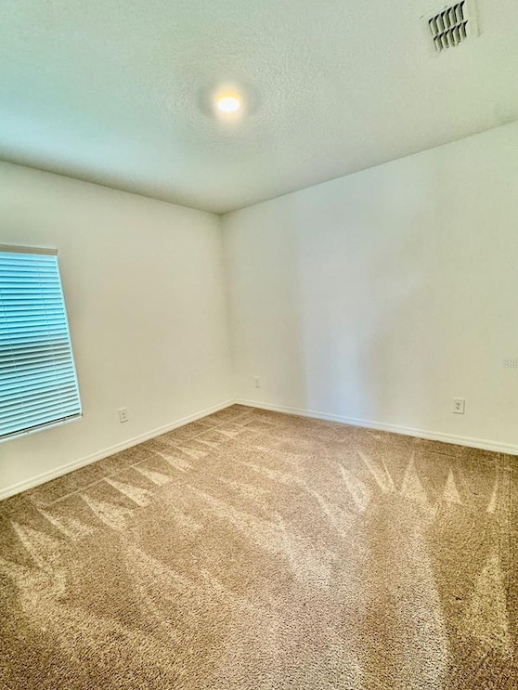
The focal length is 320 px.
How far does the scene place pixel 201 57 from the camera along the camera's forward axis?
1.49 metres

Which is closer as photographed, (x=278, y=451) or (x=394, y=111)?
(x=394, y=111)

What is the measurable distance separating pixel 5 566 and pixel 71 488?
2.40 feet

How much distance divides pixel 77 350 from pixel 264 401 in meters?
2.11

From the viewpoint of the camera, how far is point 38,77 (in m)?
1.53

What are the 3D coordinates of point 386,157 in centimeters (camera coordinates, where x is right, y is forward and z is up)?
(101, 265, 148)

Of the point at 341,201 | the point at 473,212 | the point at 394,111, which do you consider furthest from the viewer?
the point at 341,201

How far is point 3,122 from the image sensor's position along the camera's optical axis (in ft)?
6.00

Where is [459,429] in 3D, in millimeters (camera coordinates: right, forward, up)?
(1647, 2619, -705)

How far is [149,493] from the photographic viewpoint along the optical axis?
2184mm

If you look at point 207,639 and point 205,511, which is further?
point 205,511

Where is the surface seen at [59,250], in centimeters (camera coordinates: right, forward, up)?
(-158, 254, 74)

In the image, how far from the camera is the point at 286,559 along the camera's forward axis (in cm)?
154

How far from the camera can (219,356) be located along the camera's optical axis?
395 cm

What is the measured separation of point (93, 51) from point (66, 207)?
144cm

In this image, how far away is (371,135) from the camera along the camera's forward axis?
2.28 metres

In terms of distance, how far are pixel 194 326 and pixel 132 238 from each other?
3.57ft

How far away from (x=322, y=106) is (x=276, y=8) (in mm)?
680

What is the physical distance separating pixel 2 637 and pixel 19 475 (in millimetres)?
1346

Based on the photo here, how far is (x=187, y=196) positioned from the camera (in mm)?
3206

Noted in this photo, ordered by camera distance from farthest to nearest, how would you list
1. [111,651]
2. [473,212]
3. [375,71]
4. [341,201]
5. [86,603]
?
[341,201] > [473,212] > [375,71] > [86,603] > [111,651]

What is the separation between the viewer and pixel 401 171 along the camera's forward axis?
2.70m

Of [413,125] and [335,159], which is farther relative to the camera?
[335,159]
